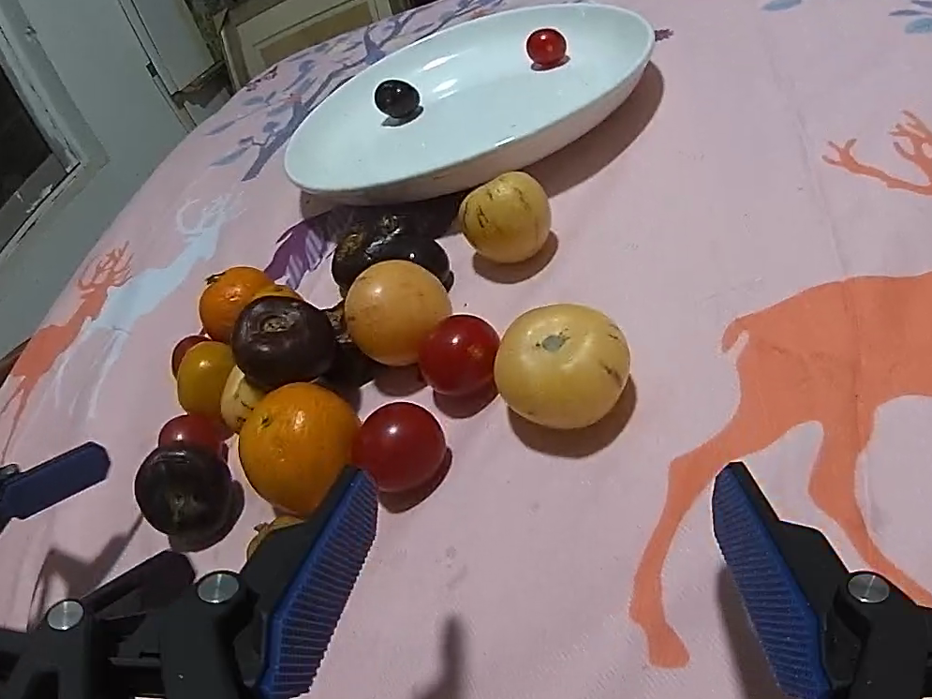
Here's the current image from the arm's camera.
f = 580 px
1. Not the length, the width: how wide is the pale yellow fruit at column 504, row 215? Report lengths in millimeters. Return JSON.
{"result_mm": 37}
2. What's the distance to the red tomato at column 457, row 355 from the camera position? Report lengths in millimeters. Return JSON.
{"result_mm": 198}
3. If I'm looking through this camera, how far away is the cloth at column 925, row 342? Report lengths in millimeters. Return JSON.
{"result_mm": 167}
